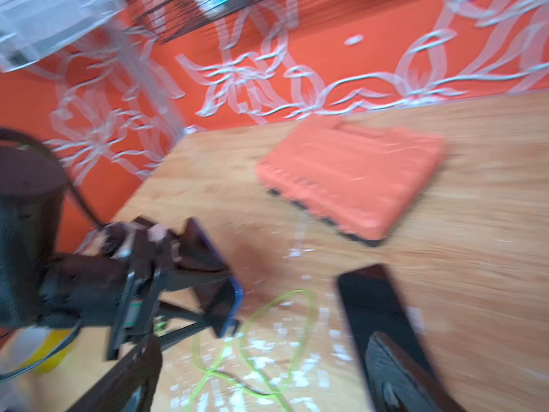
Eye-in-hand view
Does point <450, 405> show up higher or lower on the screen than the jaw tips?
lower

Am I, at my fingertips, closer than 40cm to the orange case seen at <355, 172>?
yes

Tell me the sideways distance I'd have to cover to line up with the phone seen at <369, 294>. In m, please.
right by 0.129m

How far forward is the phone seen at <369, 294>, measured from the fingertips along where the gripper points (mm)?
165mm

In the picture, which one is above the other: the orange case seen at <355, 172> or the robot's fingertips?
the orange case seen at <355, 172>

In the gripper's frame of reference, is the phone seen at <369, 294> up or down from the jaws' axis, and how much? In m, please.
down by 0.136m

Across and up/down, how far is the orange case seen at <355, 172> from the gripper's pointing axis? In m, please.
right by 0.134m and down by 0.028m

